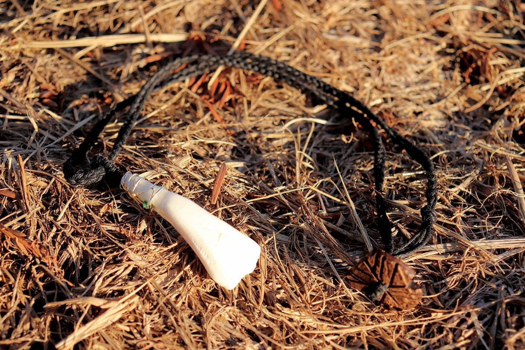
**Tell me the distance from the camera to the cord knot at (87, 170). Roughly is fine.**
6 inches

**The surface at (343, 226) — depth? Roughly is fine.**
6 inches

**I'd like to know the distance between the cord knot at (87, 170) and the surface at (316, 22). Roughly is fine.**
4 inches

